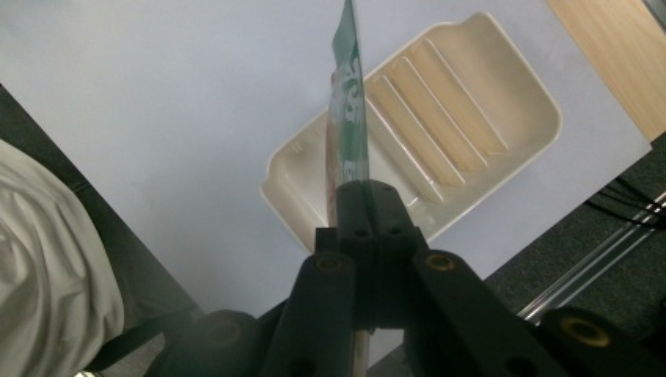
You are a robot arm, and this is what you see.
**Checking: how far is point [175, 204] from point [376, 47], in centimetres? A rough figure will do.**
27 cm

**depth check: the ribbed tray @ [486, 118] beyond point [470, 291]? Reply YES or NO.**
YES

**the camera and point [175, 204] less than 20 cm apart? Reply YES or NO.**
NO

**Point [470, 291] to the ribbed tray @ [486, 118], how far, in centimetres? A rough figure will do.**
29 cm

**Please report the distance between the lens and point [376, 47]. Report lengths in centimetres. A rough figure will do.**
36 cm

